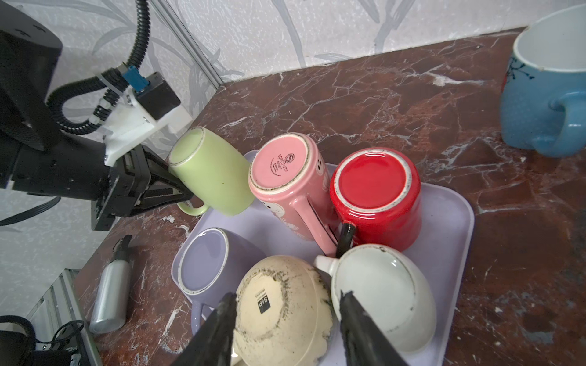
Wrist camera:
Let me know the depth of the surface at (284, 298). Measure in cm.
About 17.4 cm.
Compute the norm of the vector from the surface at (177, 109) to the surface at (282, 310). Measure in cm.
About 20.3 cm.
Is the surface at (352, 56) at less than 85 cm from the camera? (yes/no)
Yes.
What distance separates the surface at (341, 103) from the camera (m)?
About 0.411 m.
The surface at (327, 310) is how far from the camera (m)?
About 0.184 m.
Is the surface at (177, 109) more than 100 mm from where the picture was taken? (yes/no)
Yes.
